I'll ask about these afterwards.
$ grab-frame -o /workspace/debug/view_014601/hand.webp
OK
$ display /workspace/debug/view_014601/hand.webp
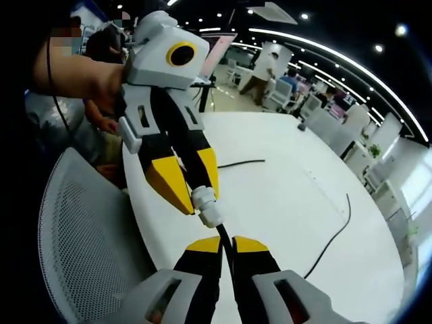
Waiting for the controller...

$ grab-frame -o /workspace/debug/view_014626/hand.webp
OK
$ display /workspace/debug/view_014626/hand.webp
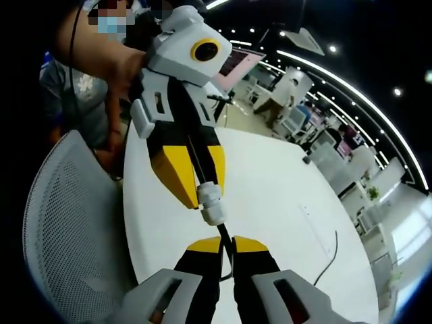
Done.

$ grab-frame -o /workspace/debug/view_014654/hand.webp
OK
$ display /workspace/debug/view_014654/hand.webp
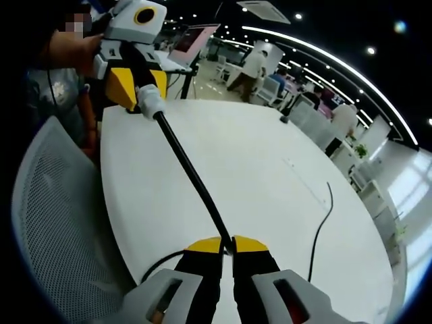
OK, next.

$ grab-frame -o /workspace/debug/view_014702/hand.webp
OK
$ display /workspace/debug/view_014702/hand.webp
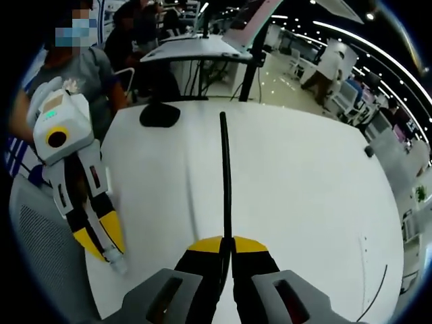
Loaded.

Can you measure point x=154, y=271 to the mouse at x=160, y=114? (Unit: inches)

About 11.9 in

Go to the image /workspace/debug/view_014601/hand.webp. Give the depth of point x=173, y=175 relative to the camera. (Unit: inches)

About 3.9 in

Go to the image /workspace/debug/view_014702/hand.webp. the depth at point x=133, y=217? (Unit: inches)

About 6.9 in

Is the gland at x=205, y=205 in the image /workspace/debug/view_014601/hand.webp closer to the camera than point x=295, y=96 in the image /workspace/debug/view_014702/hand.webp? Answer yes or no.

Yes

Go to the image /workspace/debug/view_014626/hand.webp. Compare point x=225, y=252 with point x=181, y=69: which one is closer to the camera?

Point x=181, y=69

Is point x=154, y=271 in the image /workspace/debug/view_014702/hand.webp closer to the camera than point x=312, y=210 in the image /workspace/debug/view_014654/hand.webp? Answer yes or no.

Yes

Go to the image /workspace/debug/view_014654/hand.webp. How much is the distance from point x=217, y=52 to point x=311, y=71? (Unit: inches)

About 154.4 in

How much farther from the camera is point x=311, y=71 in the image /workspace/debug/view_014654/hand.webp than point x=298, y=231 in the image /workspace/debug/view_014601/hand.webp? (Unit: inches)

145.9 in

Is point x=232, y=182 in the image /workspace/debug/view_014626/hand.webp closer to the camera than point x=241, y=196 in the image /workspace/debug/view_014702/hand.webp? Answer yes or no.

No

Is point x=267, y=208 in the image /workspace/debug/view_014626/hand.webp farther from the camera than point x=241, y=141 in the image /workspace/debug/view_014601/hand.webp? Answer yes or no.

No

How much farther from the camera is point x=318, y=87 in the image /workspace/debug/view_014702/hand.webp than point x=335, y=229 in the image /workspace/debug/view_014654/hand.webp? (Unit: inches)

76.2 in

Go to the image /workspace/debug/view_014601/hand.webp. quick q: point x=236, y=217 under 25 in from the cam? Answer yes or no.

Yes

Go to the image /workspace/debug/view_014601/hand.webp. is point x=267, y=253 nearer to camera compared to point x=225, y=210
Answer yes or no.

Yes

